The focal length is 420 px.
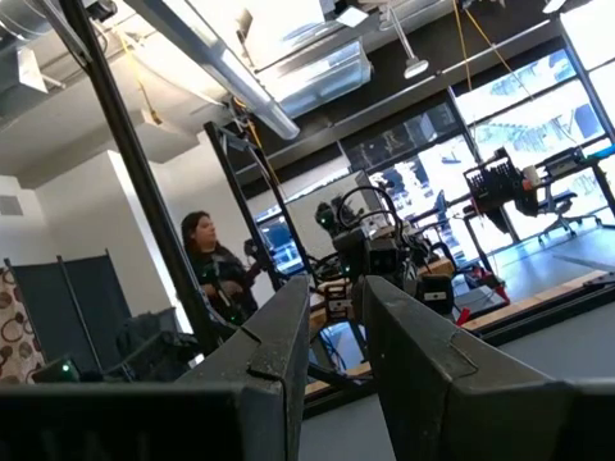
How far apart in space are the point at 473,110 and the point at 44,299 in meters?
3.591

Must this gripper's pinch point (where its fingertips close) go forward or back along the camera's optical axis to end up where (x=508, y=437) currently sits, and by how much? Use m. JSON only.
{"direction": "back", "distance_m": 0.064}

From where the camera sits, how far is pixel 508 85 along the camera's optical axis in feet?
11.888

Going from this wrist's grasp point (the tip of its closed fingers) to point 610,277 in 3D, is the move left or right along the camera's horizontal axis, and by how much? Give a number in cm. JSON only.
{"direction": "right", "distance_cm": 52.3}

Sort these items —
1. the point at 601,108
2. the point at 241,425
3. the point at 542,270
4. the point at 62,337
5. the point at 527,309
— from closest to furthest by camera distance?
1. the point at 241,425
2. the point at 527,309
3. the point at 62,337
4. the point at 542,270
5. the point at 601,108

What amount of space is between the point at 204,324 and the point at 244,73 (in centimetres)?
217.0

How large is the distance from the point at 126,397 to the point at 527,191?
154.32 inches

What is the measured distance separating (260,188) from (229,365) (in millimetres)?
3675

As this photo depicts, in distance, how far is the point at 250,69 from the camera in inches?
106.76

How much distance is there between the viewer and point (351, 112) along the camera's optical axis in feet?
12.025

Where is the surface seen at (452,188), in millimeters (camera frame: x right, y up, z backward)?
(1257, 360, -3635)

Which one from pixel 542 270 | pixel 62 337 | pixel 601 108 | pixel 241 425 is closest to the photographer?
pixel 241 425

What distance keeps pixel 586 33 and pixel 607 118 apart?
2.475 feet

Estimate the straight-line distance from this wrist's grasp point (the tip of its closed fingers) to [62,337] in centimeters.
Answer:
298.1

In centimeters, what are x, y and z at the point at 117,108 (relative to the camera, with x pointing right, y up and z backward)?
(-31.1, 20.0, -67.9)

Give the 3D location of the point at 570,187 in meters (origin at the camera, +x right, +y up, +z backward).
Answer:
(2.239, 0.365, -3.554)

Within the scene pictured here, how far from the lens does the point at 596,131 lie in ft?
11.695

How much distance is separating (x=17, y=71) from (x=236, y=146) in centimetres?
109.9

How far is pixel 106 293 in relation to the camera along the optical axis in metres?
3.066

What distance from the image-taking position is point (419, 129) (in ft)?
12.062

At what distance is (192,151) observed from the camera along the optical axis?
362.5 cm

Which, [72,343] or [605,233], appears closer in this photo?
[72,343]

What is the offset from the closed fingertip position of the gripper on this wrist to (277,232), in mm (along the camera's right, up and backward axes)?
(-267, 2, -3454)

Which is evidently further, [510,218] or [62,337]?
[510,218]

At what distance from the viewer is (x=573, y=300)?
0.718 metres

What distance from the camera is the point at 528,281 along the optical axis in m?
3.081
